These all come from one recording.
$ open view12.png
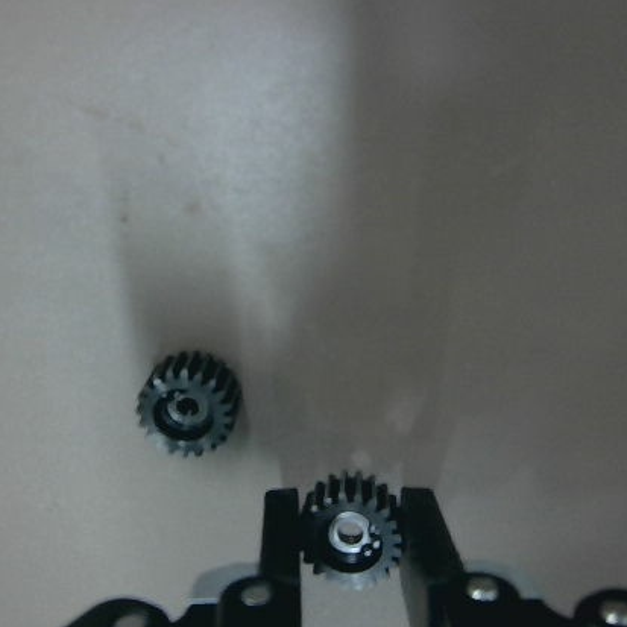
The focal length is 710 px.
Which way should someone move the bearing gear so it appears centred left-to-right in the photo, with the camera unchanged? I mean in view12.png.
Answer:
right
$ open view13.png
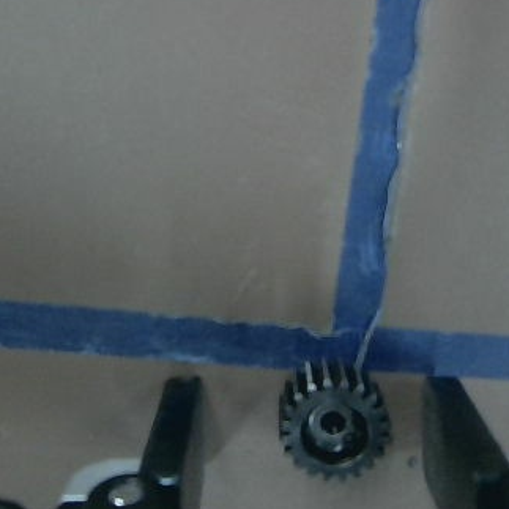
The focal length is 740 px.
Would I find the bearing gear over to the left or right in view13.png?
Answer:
right
